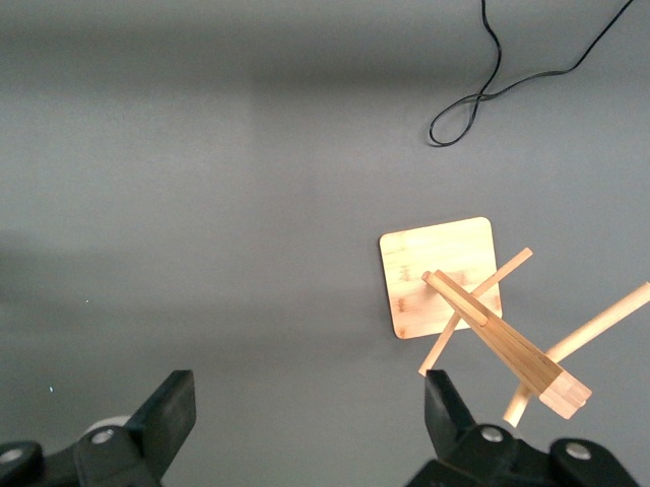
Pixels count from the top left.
the spot at (10, 188) to the spot at (126, 234) dist (cm): 18.5
the spot at (330, 44) depth (cm): 54.8
the spot at (126, 234) distance from viewpoint (cm): 58.8
the spot at (29, 400) depth (cm): 62.5
the spot at (287, 122) distance to camera (cm): 56.3
the spot at (10, 188) camera depth (cm): 58.2
depth of the spot at (259, 282) (cm): 59.4
lens-to-spot at (337, 435) distance (cm): 62.4
